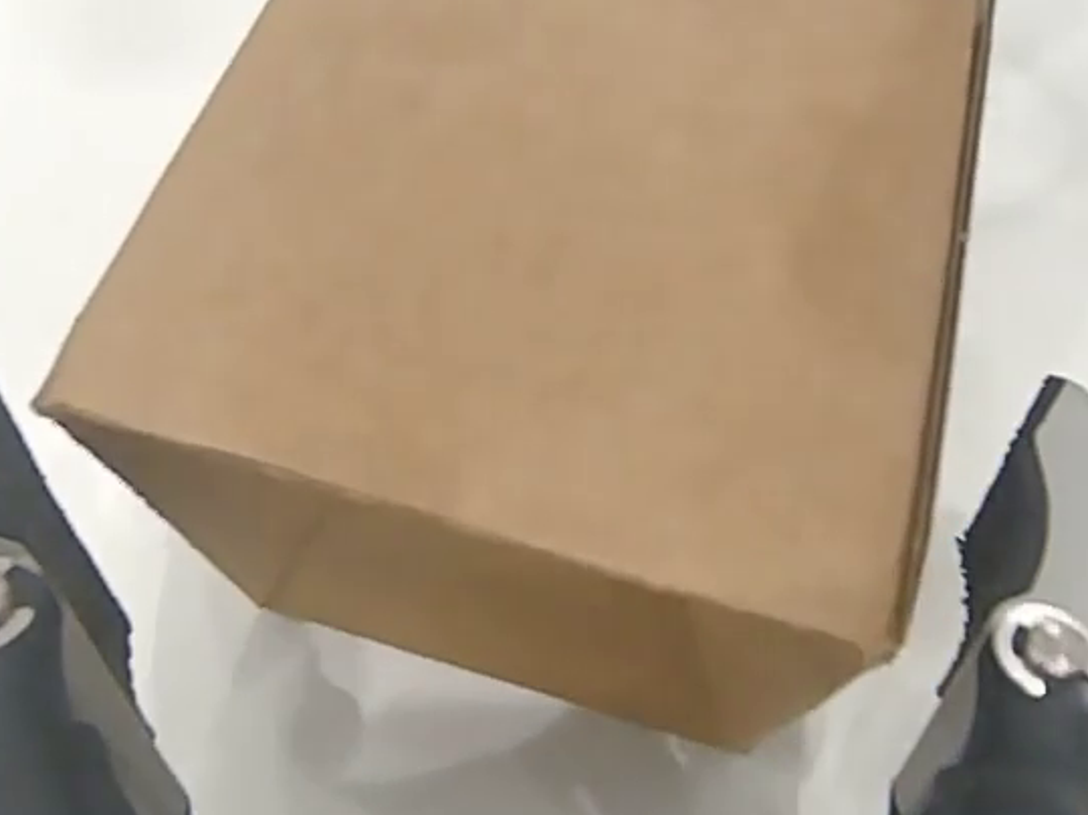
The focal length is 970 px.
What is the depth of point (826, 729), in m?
0.143
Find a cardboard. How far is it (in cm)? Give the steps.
Position in the image: (529, 319)
Edge pixels: (147, 206), (951, 326)
Size in the image = sqrt((951 - 147)^2 + (326 - 206)^2) = 813 px
True size: about 8.2 cm
Distance from the camera = focal length * true size / size in the image = 970 * 8.2 / 813 = 9.8 cm
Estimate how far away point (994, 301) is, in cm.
18.0
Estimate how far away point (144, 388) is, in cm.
9.0
